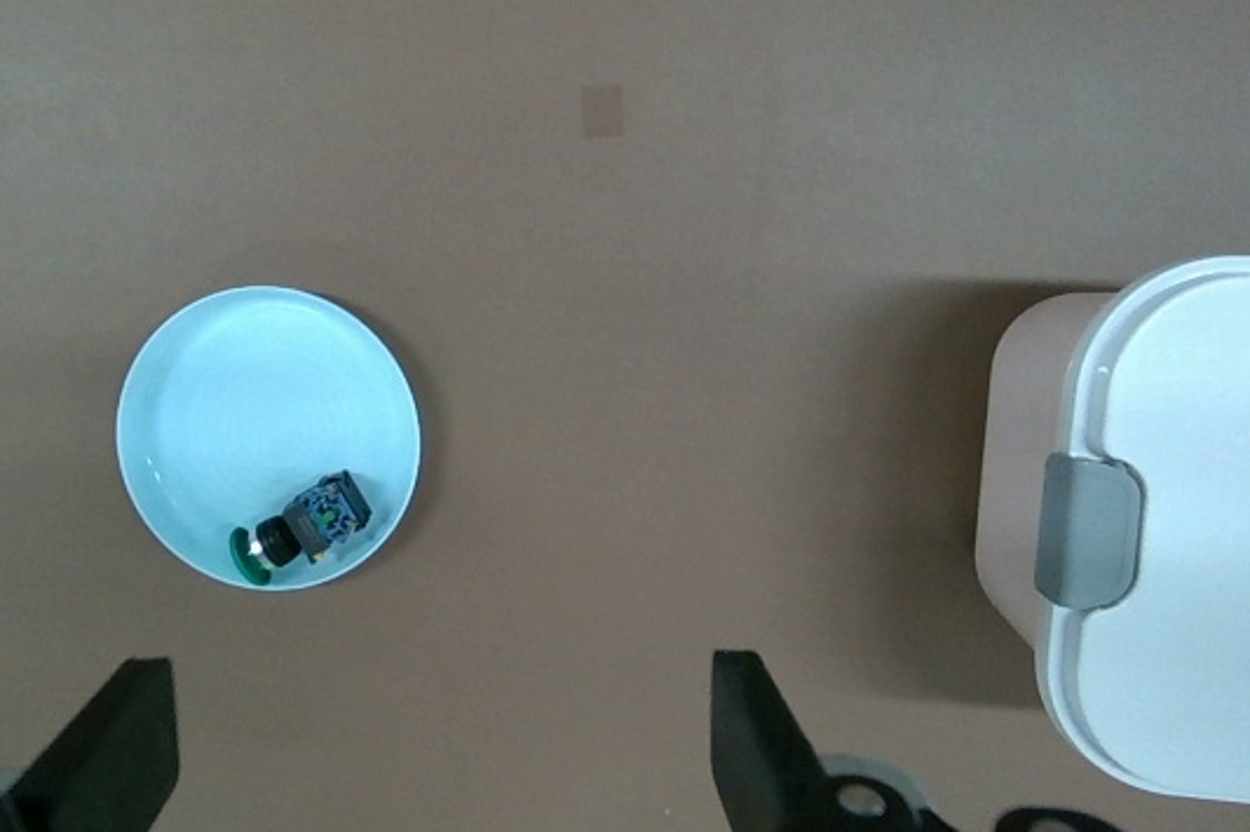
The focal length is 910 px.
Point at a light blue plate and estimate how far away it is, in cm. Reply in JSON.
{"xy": [261, 392], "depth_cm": 55.6}
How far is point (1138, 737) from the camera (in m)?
0.39
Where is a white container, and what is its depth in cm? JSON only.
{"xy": [1112, 551], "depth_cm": 37.8}
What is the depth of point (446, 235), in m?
0.54
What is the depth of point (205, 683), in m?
0.58
